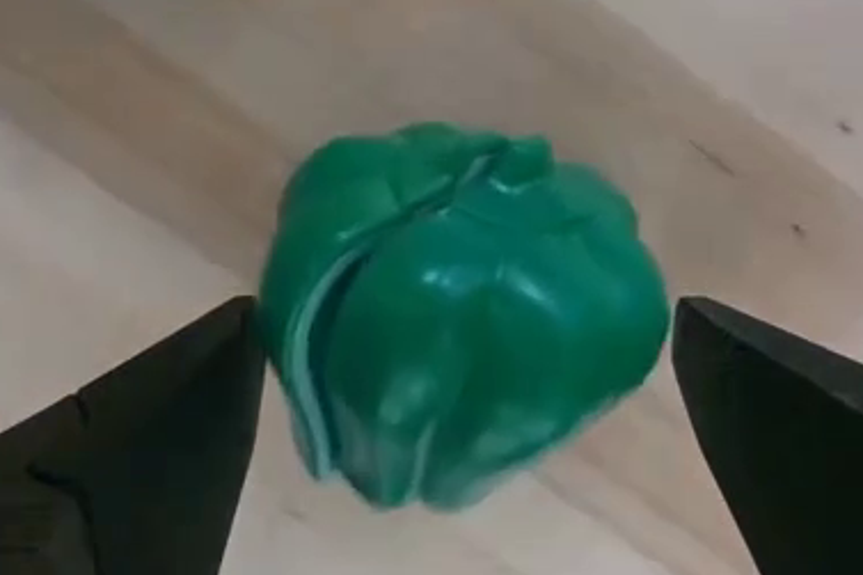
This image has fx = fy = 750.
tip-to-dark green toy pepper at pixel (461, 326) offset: Left 0.5 centimetres; up 1.2 centimetres; back 2.0 centimetres
